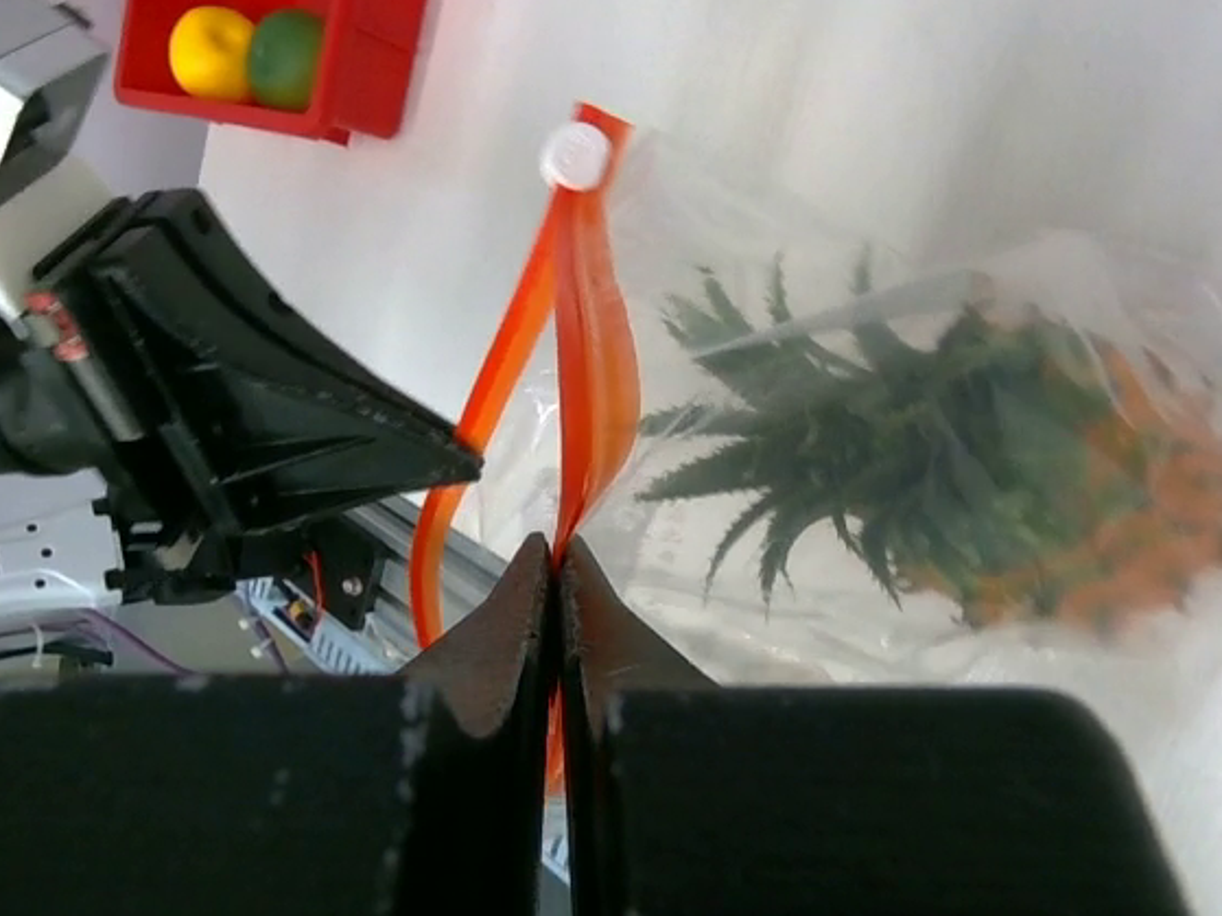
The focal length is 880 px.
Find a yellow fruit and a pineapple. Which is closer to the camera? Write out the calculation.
Yellow fruit: pixel (210, 38), depth ≈ 60.6 cm
Pineapple: pixel (1002, 468), depth ≈ 35.8 cm
Compare the depths: 35.8 < 60.6
Answer: pineapple
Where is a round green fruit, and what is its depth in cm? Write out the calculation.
Location: (283, 55)
Endpoints: (274, 105), (293, 10)
Size in pixels = sqrt((293 - 274)^2 + (105 - 10)^2) = 97 px
Real size ≈ 5.9 cm
Distance from the camera = focal length * real size / size in pixels = 880 * 5.9 / 97 = 53.5 cm
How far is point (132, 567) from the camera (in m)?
0.534
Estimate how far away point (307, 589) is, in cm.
64.2
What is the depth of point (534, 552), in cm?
13.5
